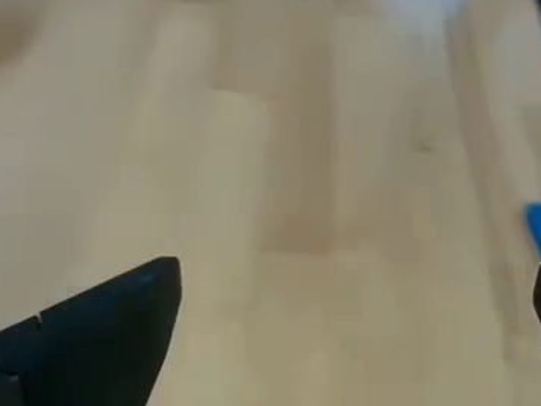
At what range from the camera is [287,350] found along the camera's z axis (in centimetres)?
26.0

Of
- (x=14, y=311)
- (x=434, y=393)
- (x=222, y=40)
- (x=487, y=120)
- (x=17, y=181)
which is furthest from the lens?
(x=222, y=40)

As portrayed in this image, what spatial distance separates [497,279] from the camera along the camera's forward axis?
0.28 meters

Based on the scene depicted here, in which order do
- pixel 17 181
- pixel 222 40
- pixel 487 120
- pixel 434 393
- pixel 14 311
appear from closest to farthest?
pixel 434 393 → pixel 14 311 → pixel 17 181 → pixel 487 120 → pixel 222 40

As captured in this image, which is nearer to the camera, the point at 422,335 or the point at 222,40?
the point at 422,335

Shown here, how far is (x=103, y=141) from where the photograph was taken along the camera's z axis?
1.115ft

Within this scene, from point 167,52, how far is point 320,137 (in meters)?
0.14

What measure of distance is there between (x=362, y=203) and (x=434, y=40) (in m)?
0.19

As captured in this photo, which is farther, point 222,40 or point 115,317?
point 222,40

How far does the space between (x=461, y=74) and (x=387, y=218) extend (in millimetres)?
158

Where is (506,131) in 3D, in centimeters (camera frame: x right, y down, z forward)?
(17.5, -5.3, 34.8)

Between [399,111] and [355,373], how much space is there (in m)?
0.20

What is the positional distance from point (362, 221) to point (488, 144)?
11.8 cm

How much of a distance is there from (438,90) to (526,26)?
13.2 centimetres

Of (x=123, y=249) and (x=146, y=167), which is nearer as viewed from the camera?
(x=123, y=249)

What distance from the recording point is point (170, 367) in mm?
256

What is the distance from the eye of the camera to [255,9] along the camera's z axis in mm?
424

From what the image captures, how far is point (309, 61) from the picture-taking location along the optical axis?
0.39 m

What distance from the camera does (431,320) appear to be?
26.8 centimetres

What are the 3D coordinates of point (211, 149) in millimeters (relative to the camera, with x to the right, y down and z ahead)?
(-39, -36, 337)

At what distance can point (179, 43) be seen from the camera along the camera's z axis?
398 mm

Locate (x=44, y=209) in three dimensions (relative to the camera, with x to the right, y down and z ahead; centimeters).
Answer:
(-13.6, 0.4, 31.0)

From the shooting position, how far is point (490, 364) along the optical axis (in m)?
0.25
